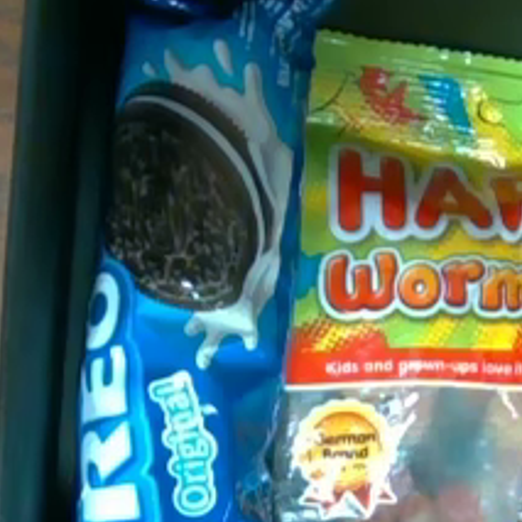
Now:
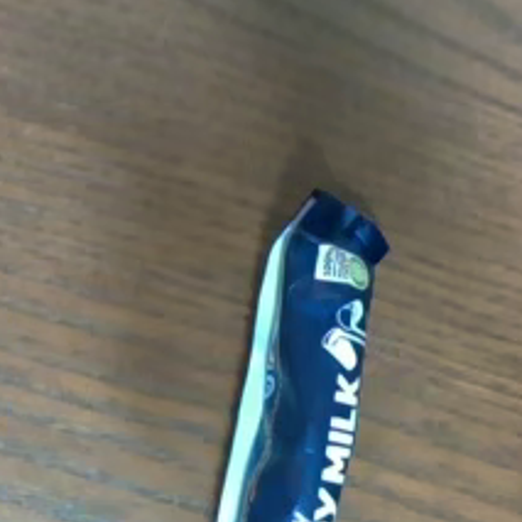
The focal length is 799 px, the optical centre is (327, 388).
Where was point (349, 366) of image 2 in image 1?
out of view
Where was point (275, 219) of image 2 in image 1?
out of view
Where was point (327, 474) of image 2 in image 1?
out of view
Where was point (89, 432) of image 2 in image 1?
out of view
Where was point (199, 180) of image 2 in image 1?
out of view
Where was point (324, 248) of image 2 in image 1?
out of view
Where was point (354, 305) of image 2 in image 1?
out of view
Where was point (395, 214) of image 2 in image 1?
out of view
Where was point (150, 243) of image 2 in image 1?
out of view
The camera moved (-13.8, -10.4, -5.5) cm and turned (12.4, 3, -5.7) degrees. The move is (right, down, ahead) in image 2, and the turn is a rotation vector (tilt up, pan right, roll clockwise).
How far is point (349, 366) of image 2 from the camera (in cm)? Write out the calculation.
Same point in image 1: out of view, so can't triangulate
Depth by eye ~ 22.7 cm
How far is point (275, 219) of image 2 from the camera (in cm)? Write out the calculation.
Same point in image 1: out of view, so can't triangulate
Depth by eye ~ 25.2 cm
